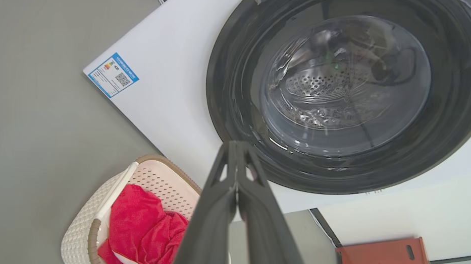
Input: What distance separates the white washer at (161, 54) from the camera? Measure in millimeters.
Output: Its depth is about 496 mm.
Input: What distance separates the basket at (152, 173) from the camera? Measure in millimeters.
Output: Its depth is about 532 mm.
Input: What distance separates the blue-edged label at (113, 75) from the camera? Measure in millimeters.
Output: Its depth is about 556 mm.
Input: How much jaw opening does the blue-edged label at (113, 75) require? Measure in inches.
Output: 2.8 in
